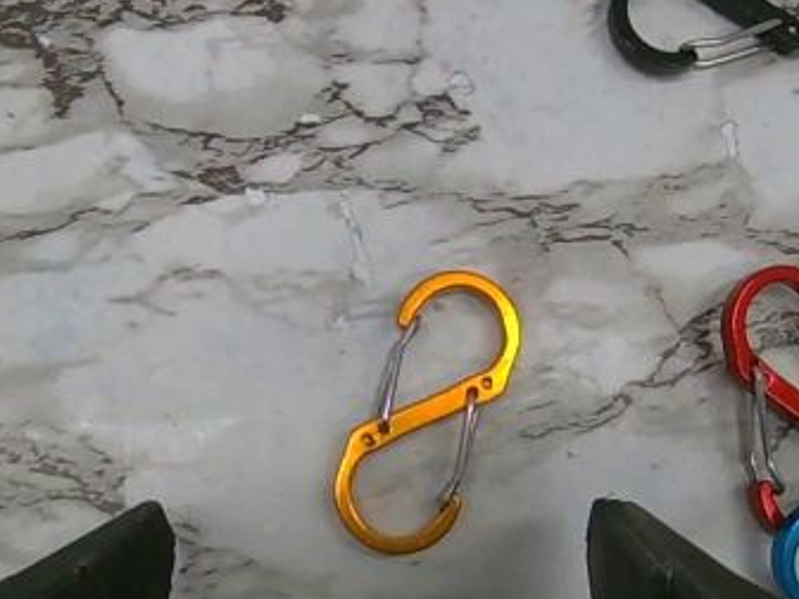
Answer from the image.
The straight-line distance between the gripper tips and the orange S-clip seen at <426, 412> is 2.4 cm.
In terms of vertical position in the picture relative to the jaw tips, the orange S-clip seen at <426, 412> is further up.
